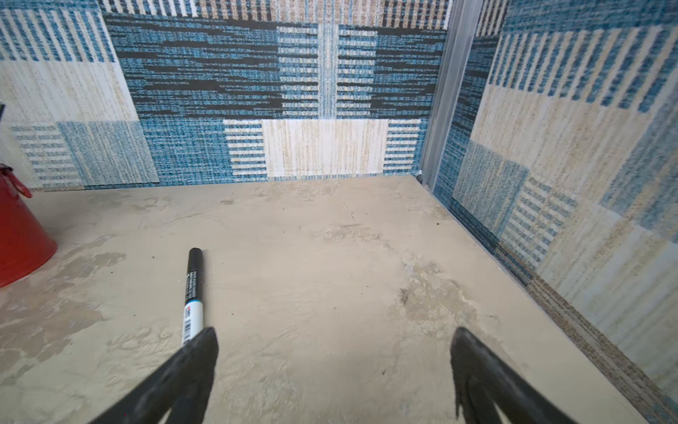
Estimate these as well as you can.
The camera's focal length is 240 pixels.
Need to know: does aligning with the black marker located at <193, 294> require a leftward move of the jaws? Yes
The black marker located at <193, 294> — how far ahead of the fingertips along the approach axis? 11.9 centimetres
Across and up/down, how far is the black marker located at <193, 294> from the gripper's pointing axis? 14.7 centimetres to the left / 9.3 centimetres down
